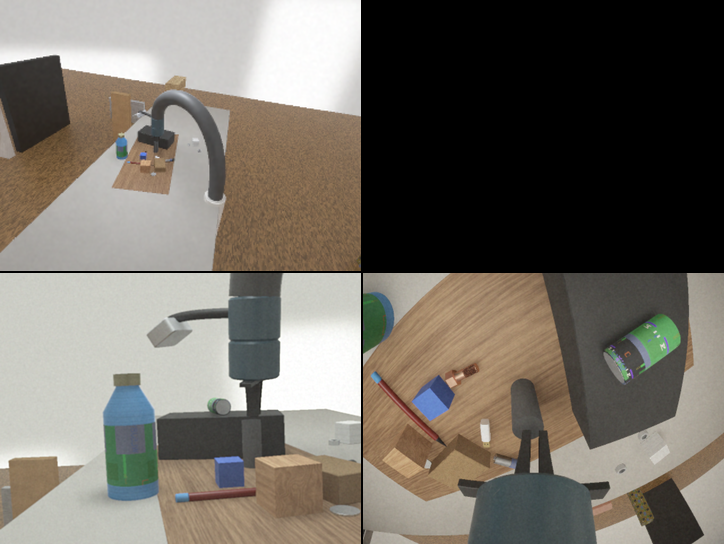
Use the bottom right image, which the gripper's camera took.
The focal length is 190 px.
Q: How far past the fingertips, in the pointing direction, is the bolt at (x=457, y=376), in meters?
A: 0.050 meters.
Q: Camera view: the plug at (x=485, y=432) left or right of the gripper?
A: Left.
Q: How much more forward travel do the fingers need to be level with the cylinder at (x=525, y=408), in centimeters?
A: 1.6 centimeters.
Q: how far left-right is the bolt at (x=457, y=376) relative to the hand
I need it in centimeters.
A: Left 7.6 centimeters.
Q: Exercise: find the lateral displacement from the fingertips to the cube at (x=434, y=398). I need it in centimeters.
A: Left 9.6 centimeters.
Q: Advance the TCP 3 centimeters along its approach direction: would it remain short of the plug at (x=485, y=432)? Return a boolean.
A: True
